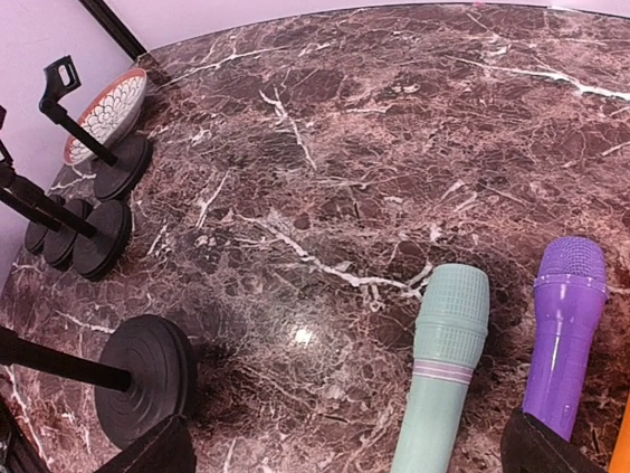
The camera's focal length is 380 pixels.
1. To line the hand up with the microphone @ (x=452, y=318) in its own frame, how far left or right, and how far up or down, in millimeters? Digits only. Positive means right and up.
+59, -39
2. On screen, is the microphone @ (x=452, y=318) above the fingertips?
yes
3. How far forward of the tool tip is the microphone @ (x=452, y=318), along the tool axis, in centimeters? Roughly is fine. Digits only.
11
